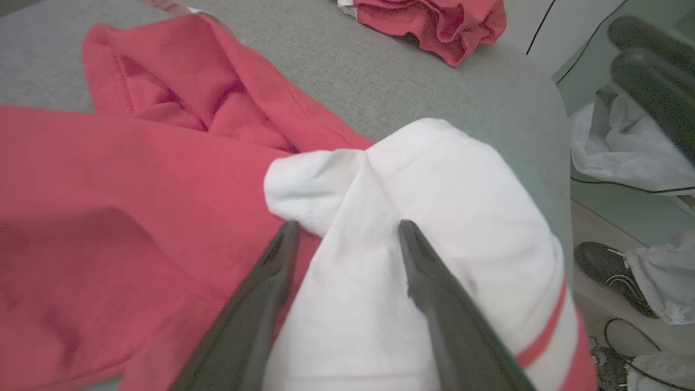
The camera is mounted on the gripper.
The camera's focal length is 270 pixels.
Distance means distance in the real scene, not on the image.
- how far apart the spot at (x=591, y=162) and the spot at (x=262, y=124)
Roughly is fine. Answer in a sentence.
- Taking depth into account, the spot at (x=591, y=162) and the spot at (x=262, y=124) are 76 cm apart.
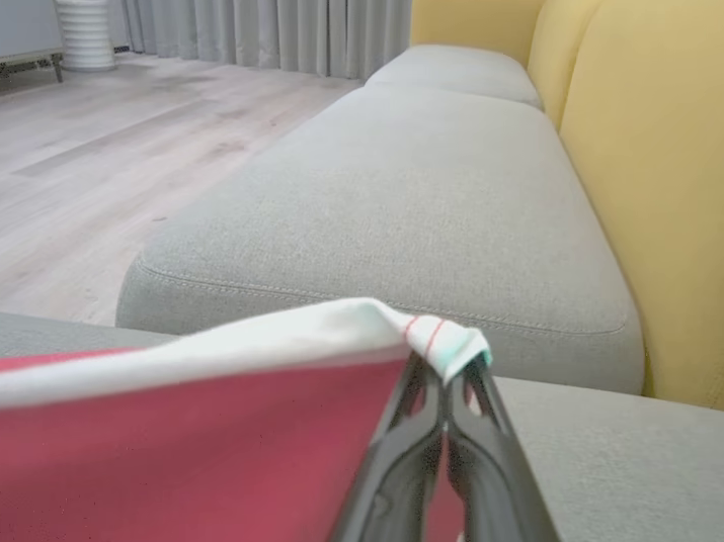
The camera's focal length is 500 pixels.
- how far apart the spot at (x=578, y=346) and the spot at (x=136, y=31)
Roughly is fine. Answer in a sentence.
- Taking depth into account, the spot at (x=578, y=346) and the spot at (x=136, y=31) are 400 cm apart.
